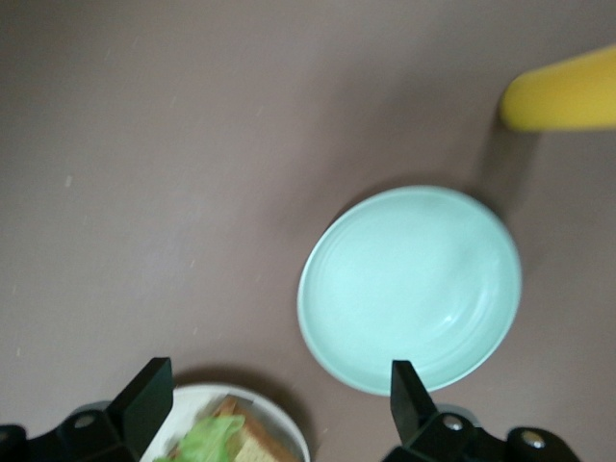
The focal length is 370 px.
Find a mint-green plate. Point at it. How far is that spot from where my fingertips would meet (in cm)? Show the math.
Where the fingertips would meet: at (285, 368), depth ≈ 16.4 cm
Mint-green plate: at (411, 278), depth ≈ 34.7 cm
Forward = object depth - fingertip depth = 34.7 - 16.4 = 18.3 cm
Right of the fingertips ≈ 10.5 cm
Down from the fingertips ≈ -1.7 cm
Straight-line distance = sqrt(forward^2 + right^2 + down^2) = sqrt(18.3^2 + 10.5^2 + (-1.7)^2) = 21.2 cm
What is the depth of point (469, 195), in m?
0.335
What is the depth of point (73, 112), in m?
0.308
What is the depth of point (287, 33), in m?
0.297
